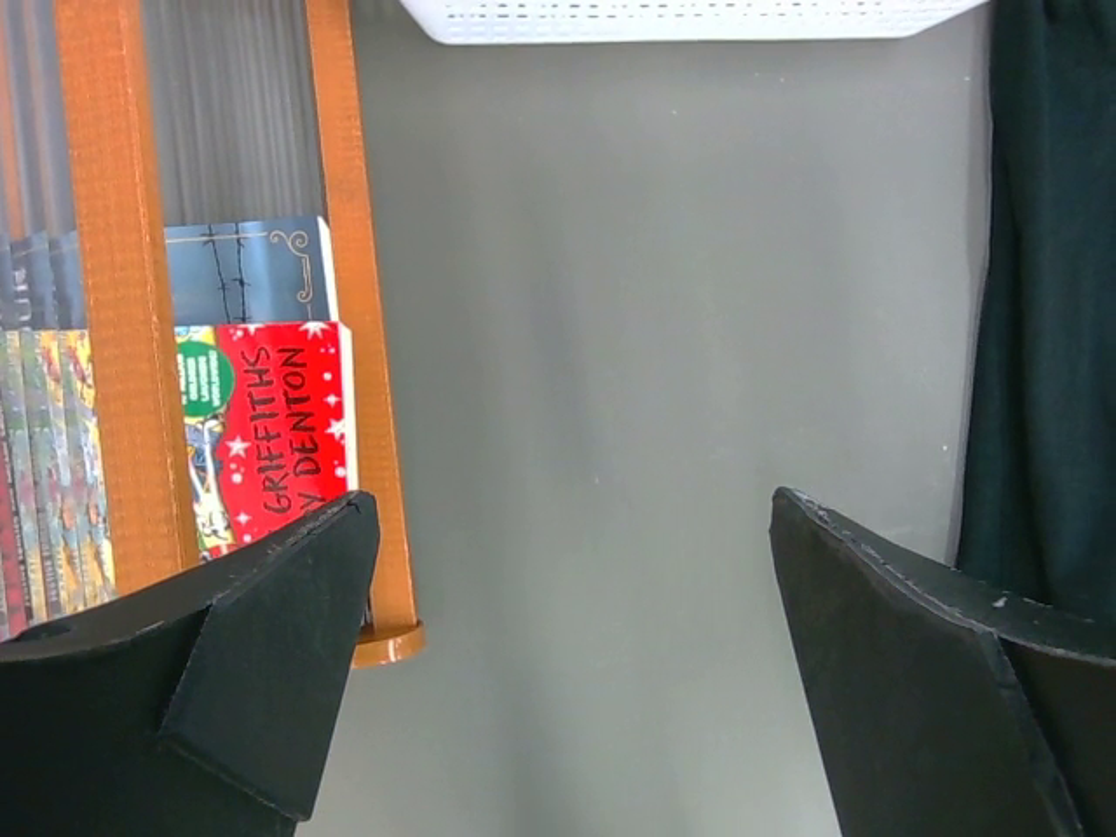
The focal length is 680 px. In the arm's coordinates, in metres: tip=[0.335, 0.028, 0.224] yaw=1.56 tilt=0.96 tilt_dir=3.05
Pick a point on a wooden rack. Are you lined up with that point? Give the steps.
Wooden rack: pixel (107, 91)
Spot straight below the gripper: (535, 491)
Offset right in the image ≈ -0.123 m
Offset up in the image ≈ 0.112 m
Image right, in the arm's axes = (cos(yaw), sin(yaw)) = (cos(1.56), sin(1.56)) = (0.011, 1.000)
Image up, in the arm's axes = (-sin(yaw), cos(yaw)) = (-1.000, 0.011)
Move = offset right × image right + offset up × image up = -0.123 × (0.011, 1.000) + 0.112 × (-1.000, 0.011) = (-0.113, -0.122) m
Goal = tip + move = (0.335, 0.028) + (-0.113, -0.122) = (0.222, -0.094) m
Length of the move = √((-0.113)² + (-0.122)²) = 0.166 m
Lined up (within 0.02 m)? 0.166 ≥ 0.02, so no
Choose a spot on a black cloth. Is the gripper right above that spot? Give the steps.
Black cloth: pixel (1040, 462)
Spot straight below the gripper: (535, 491)
Offset right in the image ≈ 0.274 m
Offset up in the image ≈ 0.013 m
Image right, in the arm's axes = (cos(yaw), sin(yaw)) = (cos(1.56), sin(1.56)) = (0.011, 1.000)
Image up, in the arm's axes = (-sin(yaw), cos(yaw)) = (-1.000, 0.011)
Move = offset right × image right + offset up × image up = 0.274 × (0.011, 1.000) + 0.013 × (-1.000, 0.011) = (-0.010, 0.274) m
Goal = tip + move = (0.335, 0.028) + (-0.010, 0.274) = (0.325, 0.302) m
Length of the move = √((-0.010)² + 0.274²) = 0.274 m
Lined up (within 0.02 m)? 0.274 ≥ 0.02, so no
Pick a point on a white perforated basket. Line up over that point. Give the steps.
White perforated basket: pixel (687, 25)
Spot straight below the gripper: (535, 491)
Offset right in the image ≈ 0.075 m
Offset up in the image ≈ 0.229 m
Image right, in the arm's axes = (cos(yaw), sin(yaw)) = (cos(1.56), sin(1.56)) = (0.011, 1.000)
Image up, in the arm's axes = (-sin(yaw), cos(yaw)) = (-1.000, 0.011)
Move = offset right × image right + offset up × image up = 0.075 × (0.011, 1.000) + 0.229 × (-1.000, 0.011) = (-0.228, 0.078) m
Goal = tip + move = (0.335, 0.028) + (-0.228, 0.078) = (0.107, 0.106) m
Length of the move = √((-0.228)² + 0.078²) = 0.241 m
Lined up already (within 0.02 m)? 0.241 ≥ 0.02, so no
